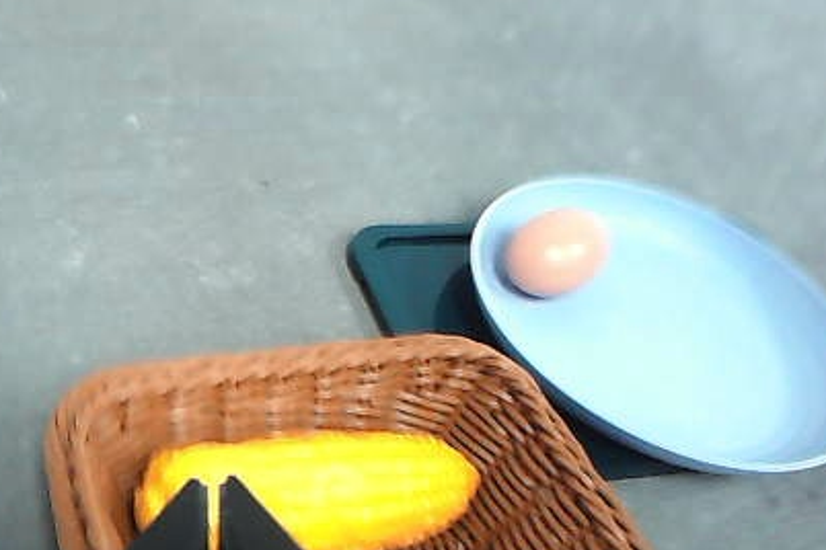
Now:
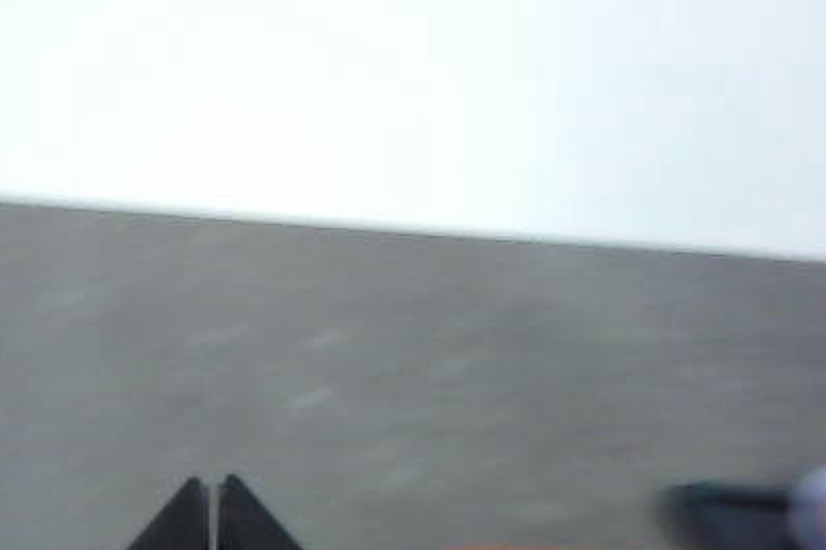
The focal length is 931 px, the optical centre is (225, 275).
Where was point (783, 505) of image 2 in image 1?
[465, 237]
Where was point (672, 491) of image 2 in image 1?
[355, 237]
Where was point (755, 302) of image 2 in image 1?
[455, 10]
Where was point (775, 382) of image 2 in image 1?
[465, 101]
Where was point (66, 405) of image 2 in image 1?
out of view
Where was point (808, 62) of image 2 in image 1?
out of view
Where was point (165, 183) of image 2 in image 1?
out of view
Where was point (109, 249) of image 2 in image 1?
out of view
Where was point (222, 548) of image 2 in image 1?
on the gripper
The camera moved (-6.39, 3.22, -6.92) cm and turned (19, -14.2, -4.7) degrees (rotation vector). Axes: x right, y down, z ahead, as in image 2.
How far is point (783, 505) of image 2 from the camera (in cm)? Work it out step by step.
In image 1: (465, 237)
Lens distortion: small
With the camera's turn undone = (465, 237) rotated by (-19, 14.2, 4.7) degrees = (744, 602)
Shift in y = 602 - 505 = 97 px
Pixels from centre = 602 - 275 = 327 px
Depth = (focal length * move down - pixels from centre * move ahead) / shift = (931 * 3.22 - 327 * (-6.92)) / 97 = (2997.82 - (-2262.84)) / 97 = 5260.66 / 97 = 54.2 cm
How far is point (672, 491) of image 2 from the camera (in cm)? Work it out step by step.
In image 1: (355, 237)
Lens distortion: small
With the camera's turn undone = (355, 237) rotated by (-19, 14.2, 4.7) degrees = (608, 587)
Shift in y = 587 - 491 = 96 px
Pixels from centre = 587 - 275 = 312 px
Depth = (focal length * move down - pixels from centre * move ahead) / shift = (931 * 3.22 - 312 * (-6.92)) / 96 = (2997.82 - (-2159.04)) / 96 = 5156.86 / 96 = 53.7 cm
